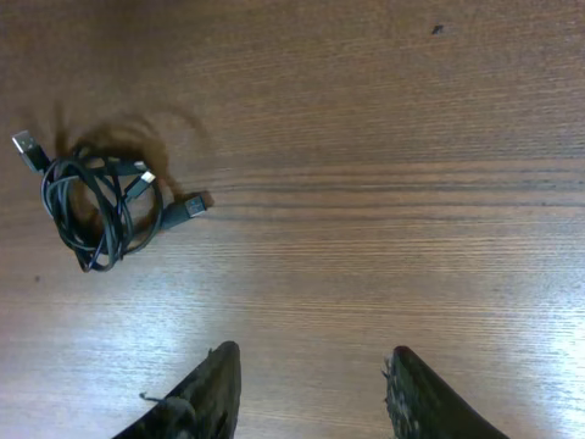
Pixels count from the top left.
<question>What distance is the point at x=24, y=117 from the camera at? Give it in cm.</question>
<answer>31.8</answer>
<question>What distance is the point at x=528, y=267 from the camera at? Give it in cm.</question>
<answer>23.6</answer>
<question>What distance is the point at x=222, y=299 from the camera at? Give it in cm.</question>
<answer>31.2</answer>
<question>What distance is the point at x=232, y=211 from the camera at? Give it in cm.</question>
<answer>28.7</answer>
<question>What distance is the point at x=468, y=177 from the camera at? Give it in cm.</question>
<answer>23.2</answer>
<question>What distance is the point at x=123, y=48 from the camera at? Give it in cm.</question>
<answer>27.6</answer>
